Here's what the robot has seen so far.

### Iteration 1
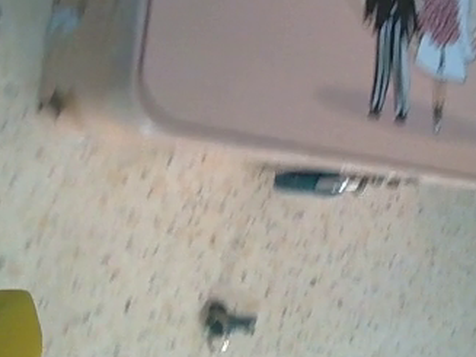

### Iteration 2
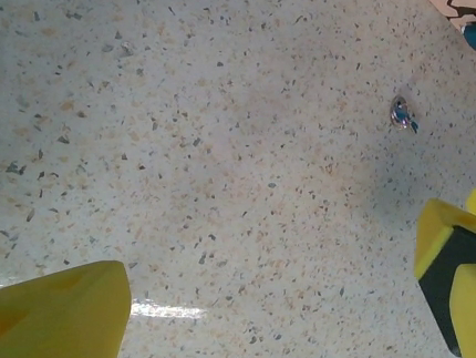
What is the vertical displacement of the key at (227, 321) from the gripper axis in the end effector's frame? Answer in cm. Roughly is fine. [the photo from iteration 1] 13cm down

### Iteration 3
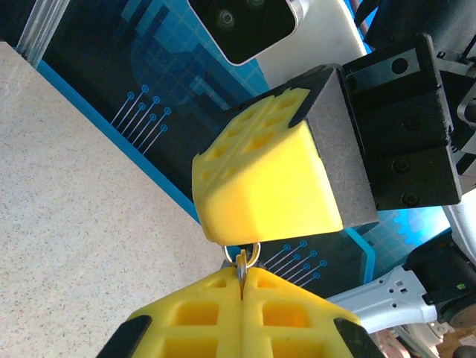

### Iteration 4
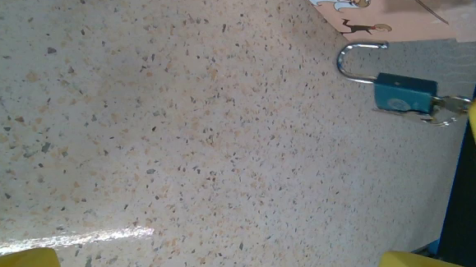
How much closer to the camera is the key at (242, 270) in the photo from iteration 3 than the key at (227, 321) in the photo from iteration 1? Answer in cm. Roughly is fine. 17cm
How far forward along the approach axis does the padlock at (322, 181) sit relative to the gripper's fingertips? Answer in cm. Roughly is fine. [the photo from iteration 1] 14cm
